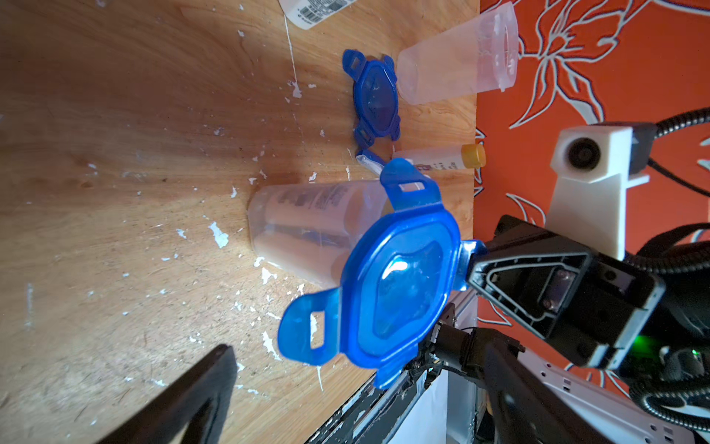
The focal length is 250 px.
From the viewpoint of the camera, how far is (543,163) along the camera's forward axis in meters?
0.614

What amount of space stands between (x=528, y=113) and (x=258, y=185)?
680 mm

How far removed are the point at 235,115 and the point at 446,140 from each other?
416mm

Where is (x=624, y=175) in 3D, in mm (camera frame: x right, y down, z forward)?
(172, -24, 161)

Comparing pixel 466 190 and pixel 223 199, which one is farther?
pixel 466 190

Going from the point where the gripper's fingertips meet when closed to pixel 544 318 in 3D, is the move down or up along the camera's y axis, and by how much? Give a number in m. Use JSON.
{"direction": "down", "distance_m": 0.019}

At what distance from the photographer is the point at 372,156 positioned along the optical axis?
0.308m

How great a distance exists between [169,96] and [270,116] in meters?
0.072

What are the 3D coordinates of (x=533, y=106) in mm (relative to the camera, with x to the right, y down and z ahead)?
(427, -247, 608)

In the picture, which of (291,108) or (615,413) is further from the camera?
(615,413)

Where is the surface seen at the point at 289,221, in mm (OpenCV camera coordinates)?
(-49, 4, 176)

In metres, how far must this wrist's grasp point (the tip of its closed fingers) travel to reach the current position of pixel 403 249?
0.047

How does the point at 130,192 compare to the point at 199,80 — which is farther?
the point at 199,80

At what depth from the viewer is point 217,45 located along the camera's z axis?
183 mm

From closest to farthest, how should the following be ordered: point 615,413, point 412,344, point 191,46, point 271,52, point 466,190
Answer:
point 412,344, point 191,46, point 271,52, point 615,413, point 466,190

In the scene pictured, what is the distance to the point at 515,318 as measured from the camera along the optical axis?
0.176m

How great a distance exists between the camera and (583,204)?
0.592 feet

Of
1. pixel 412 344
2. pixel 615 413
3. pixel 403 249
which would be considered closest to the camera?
pixel 403 249

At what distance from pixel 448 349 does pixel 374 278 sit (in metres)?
0.452

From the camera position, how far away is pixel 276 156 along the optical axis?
22.4 centimetres

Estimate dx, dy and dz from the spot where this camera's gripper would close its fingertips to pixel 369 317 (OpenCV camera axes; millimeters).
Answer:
(5, -6, 20)

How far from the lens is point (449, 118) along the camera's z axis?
1.662 feet

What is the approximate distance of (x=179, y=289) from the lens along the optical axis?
0.175 metres

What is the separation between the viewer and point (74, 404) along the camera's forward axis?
0.141m

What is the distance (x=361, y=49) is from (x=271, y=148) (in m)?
0.172

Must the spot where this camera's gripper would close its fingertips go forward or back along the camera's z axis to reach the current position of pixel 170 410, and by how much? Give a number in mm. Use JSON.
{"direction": "back", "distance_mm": 30}

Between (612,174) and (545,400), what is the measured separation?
162 millimetres
